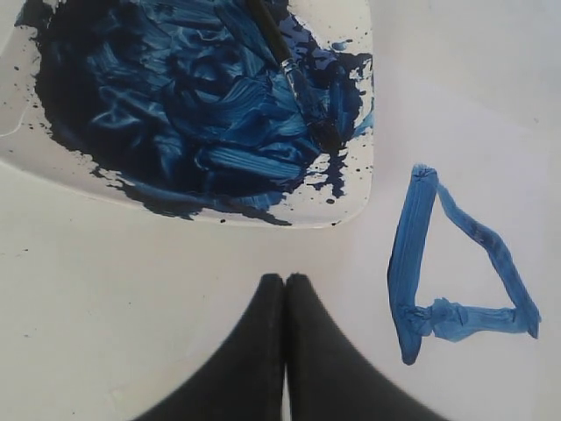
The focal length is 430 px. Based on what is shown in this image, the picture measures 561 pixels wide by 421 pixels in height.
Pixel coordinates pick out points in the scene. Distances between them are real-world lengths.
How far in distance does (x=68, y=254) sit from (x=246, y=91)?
0.160 meters

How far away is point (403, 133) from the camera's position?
344 millimetres

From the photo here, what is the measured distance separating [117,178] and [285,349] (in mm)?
193

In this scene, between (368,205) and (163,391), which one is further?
(368,205)

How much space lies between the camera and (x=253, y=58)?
330mm

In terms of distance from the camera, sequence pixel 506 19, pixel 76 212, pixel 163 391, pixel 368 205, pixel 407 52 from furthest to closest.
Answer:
pixel 506 19
pixel 407 52
pixel 368 205
pixel 76 212
pixel 163 391

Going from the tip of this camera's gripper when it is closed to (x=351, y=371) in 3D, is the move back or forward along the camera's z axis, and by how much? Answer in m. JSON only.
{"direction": "back", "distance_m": 0.047}

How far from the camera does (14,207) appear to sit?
244 mm

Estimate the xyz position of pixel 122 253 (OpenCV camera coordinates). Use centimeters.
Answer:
(-9.0, 3.6, 24.8)

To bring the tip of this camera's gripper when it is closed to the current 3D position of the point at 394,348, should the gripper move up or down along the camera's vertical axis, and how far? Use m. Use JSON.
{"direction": "down", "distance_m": 0.064}

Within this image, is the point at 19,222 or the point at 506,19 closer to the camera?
the point at 19,222

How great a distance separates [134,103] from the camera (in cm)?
28.6

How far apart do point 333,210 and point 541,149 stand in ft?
0.728

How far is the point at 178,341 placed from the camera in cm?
23.5

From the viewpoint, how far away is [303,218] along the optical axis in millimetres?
261

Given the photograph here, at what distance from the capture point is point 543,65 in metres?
0.429

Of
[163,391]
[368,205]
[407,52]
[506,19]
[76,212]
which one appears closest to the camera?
[163,391]

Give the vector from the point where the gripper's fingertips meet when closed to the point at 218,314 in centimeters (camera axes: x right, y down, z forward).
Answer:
(-3.7, 3.8, 12.7)

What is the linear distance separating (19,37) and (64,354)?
0.647ft

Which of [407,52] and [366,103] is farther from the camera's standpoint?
[407,52]

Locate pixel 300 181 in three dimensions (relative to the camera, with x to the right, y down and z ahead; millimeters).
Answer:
(14, -6, 290)

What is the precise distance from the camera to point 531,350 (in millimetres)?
286

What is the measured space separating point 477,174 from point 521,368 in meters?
0.141

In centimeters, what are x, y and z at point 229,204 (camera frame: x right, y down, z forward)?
(-3.1, 0.8, 26.5)

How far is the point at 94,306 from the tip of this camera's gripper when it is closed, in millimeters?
154

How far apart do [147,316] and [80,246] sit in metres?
0.055

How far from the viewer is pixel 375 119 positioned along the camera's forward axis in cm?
34.3
